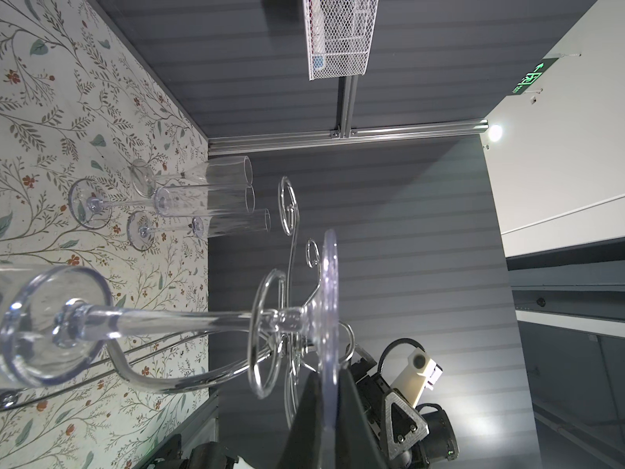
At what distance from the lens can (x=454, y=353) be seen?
0.77 metres

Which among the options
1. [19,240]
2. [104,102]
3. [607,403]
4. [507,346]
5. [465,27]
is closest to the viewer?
[19,240]

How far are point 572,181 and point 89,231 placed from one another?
2.46 m

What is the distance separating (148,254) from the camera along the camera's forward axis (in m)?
0.54

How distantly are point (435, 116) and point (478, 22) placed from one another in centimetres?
31.7

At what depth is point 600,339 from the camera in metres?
2.30

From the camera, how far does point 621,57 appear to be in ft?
4.40

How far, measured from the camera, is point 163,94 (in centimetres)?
62.7

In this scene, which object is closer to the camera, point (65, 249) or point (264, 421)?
point (65, 249)

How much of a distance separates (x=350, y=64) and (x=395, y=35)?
0.555 ft

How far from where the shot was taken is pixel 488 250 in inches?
32.19

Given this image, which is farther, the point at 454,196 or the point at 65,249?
the point at 454,196

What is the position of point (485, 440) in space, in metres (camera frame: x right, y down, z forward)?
(0.503, 0.559, 0.731)

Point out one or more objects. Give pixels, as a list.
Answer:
- clear flute-shaped wine glass (179,321)

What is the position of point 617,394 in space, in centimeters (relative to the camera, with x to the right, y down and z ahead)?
(273.5, 134.2, 218.4)

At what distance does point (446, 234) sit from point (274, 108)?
65.0 centimetres

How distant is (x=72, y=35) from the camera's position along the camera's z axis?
0.41m

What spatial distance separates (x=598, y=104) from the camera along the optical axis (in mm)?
1473
